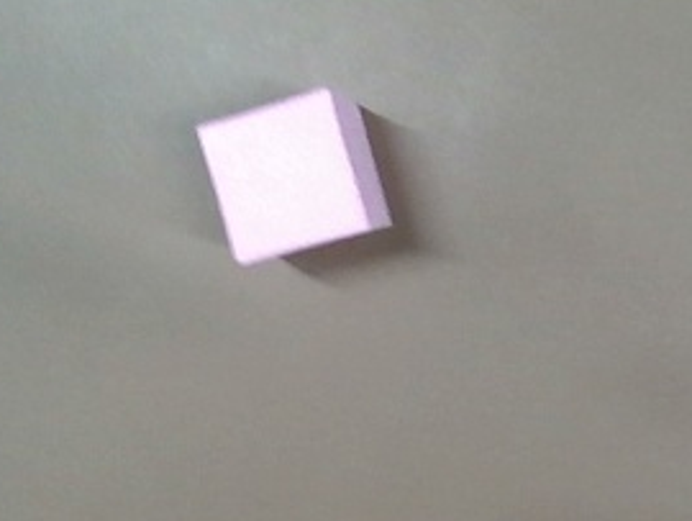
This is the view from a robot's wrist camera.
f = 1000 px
- sensor-to-spot at 198,16 distance: 50 centimetres
- the spot at 531,165 range from camera: 47 centimetres
- estimated depth of the spot at 503,263: 48 centimetres
- 3D distance between the spot at 231,391 and the spot at 272,216: 12 centimetres
- the spot at 65,427 distance from lens: 53 centimetres
- camera-to-spot at 611,406 distance: 47 centimetres
- the spot at 231,391 or the spot at 272,216 farther away: The spot at 231,391
